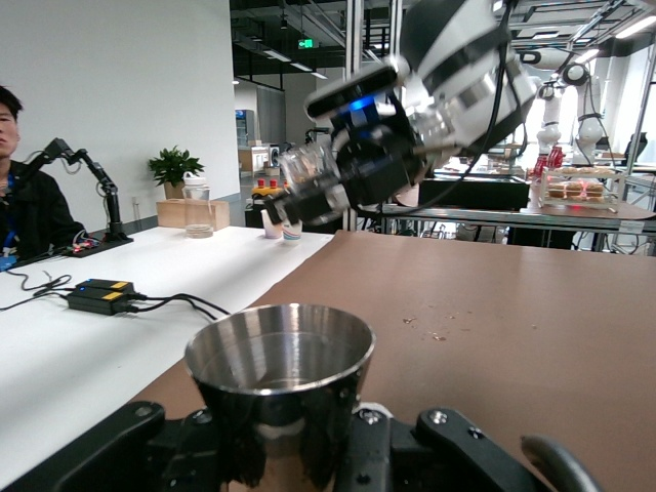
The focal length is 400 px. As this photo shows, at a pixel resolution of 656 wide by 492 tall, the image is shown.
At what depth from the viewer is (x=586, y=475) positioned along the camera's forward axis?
0.080 m

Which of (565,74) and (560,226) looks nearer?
(560,226)

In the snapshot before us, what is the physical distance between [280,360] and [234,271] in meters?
0.874

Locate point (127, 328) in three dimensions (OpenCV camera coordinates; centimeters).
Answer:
(-35.7, 13.7, 69.2)

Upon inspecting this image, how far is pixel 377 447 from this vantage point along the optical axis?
0.321 feet

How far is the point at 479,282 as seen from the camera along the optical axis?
2.952 feet

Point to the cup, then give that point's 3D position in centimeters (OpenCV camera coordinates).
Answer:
(279, 368), at (-1.8, 4.1, 13.7)

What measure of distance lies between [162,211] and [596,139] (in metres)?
2.147

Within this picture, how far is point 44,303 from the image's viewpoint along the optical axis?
78.8 centimetres

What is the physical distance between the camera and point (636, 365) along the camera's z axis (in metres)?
0.572

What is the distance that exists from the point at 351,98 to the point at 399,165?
0.237 ft

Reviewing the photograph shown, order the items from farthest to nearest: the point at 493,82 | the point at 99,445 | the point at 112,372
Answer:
the point at 112,372 → the point at 493,82 → the point at 99,445

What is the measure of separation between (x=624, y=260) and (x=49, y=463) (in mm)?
1290

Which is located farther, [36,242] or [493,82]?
[36,242]

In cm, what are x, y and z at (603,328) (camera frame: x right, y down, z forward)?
(47.1, 13.5, 68.1)

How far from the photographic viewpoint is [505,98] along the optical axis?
0.363m

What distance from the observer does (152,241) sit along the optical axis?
1250mm

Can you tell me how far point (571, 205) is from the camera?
6.028ft
